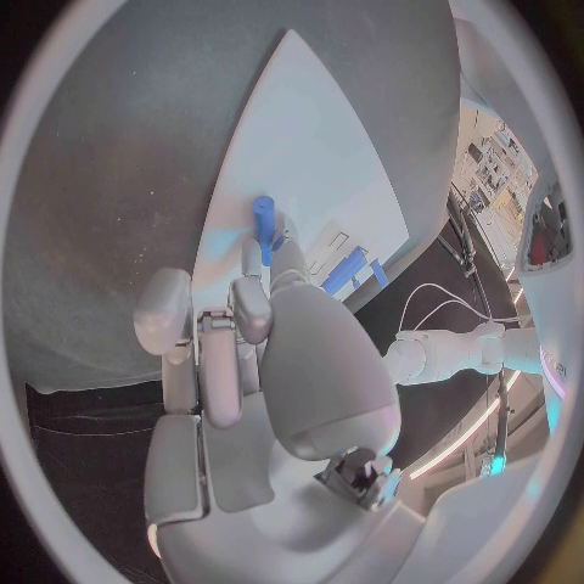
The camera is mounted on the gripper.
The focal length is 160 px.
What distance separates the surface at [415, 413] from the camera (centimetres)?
Maybe 71 cm.
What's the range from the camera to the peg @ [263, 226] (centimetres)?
It's roughly 11 cm from the lens.
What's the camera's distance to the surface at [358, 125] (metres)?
Approximately 0.08 m.
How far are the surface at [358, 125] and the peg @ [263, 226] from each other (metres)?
I get 0.09 m.
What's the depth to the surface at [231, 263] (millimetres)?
It's 136 mm away.
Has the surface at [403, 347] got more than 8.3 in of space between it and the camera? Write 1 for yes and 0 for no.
1
